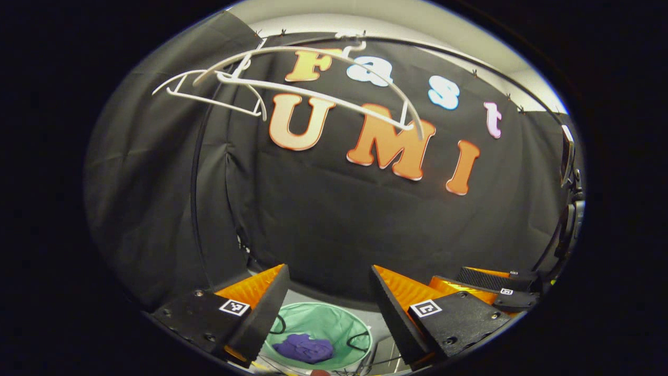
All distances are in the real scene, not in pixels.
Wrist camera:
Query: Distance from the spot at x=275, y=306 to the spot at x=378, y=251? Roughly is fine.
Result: About 78 centimetres apart.
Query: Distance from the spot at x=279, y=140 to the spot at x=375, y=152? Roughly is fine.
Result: About 45 centimetres apart.
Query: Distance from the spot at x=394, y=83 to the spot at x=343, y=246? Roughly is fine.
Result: About 93 centimetres apart.
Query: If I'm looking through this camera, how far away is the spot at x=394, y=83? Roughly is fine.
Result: The camera is 60 centimetres from the spot at x=394, y=83.
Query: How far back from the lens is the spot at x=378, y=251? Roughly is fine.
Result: Roughly 77 centimetres from the viewpoint.
